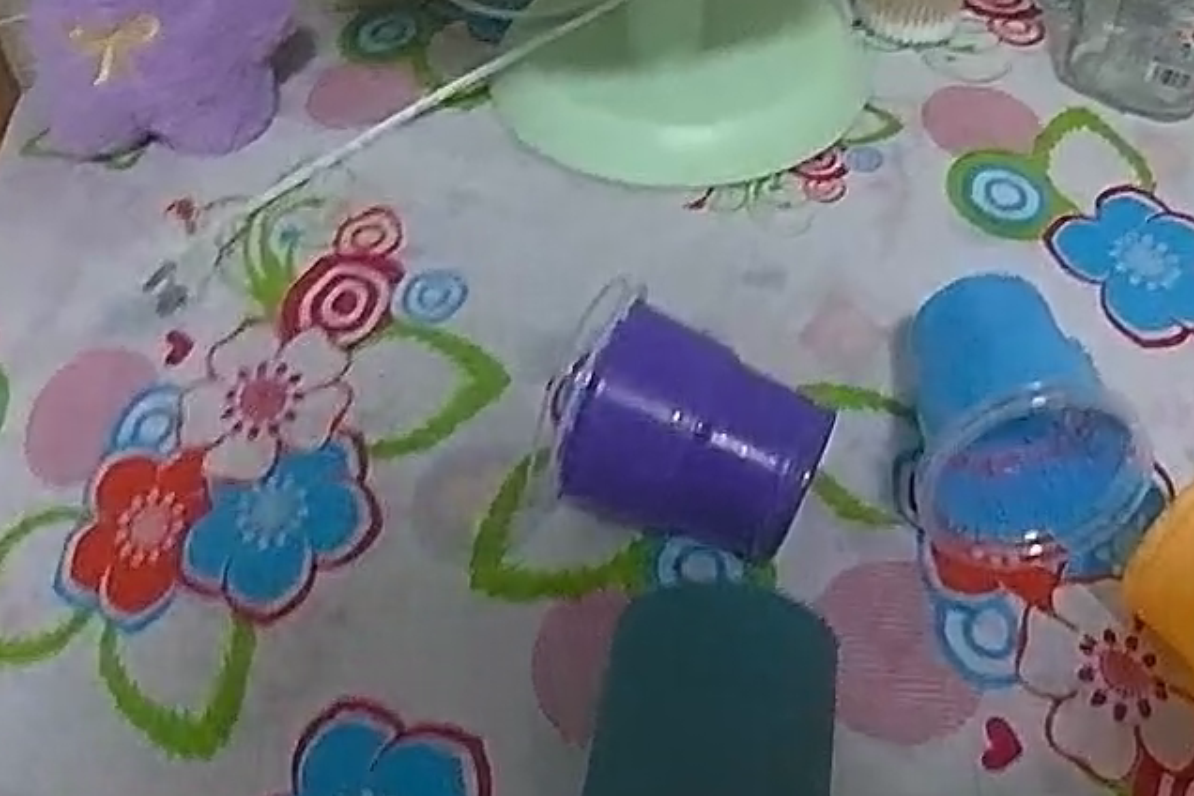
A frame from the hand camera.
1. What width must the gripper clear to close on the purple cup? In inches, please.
3.2in
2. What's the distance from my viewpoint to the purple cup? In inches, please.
13.4in
